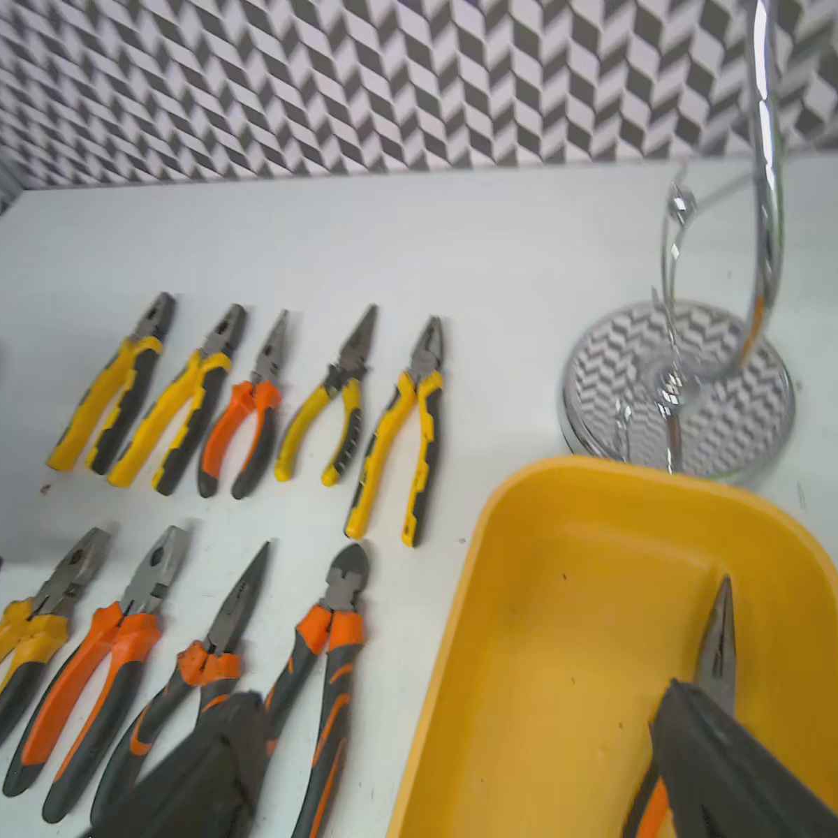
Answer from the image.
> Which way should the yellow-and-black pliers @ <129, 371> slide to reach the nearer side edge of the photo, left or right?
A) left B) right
A)
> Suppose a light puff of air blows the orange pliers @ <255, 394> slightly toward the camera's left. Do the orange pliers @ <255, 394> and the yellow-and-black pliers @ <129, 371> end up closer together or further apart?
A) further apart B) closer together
B)
